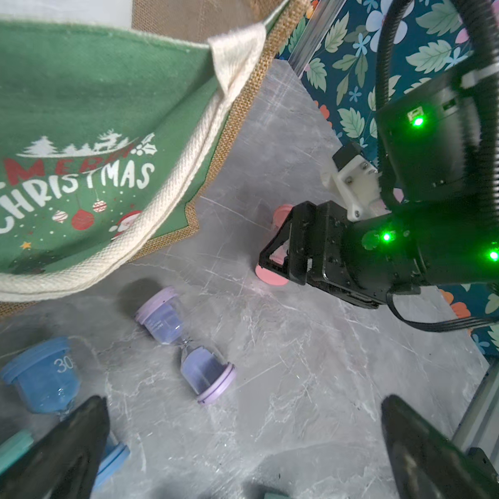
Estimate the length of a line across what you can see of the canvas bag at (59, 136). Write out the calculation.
Actual size: about 11.6 cm
Edge pixels: (52, 297), (65, 24)
Size in pixels = sqrt((65 - 52)^2 + (297 - 24)^2) = 273 px
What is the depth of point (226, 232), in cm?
36.3
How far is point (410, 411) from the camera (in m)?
0.08
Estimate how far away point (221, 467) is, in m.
0.25
